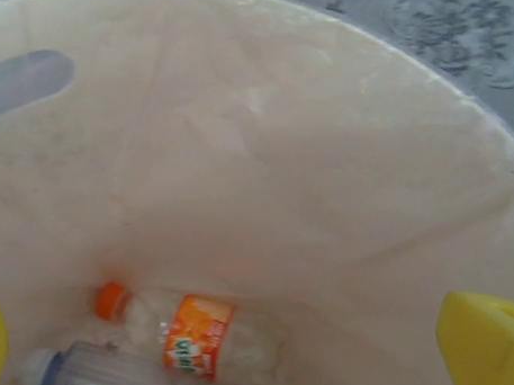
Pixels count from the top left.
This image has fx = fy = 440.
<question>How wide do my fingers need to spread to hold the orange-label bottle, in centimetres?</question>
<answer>4.4 centimetres</answer>
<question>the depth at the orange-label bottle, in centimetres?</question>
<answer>33.5 centimetres</answer>
